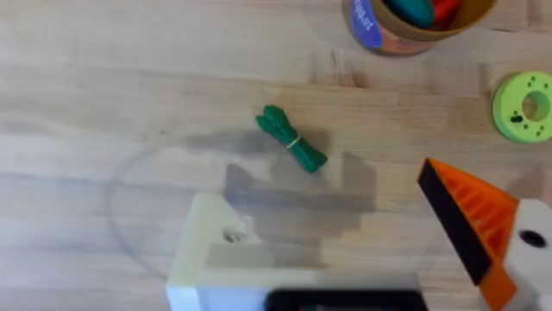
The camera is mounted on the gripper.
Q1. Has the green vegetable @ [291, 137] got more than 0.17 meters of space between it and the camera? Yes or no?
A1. yes

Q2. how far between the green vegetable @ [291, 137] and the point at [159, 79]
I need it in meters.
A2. Just about 0.176 meters.

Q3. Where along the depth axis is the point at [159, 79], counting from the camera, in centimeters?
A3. Depth: 38.4 centimeters.

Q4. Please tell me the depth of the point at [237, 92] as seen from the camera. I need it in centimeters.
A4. Looks like 38.9 centimeters.

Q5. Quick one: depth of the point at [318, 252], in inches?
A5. 15.6 inches or so.

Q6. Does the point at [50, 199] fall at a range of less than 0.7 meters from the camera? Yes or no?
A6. yes

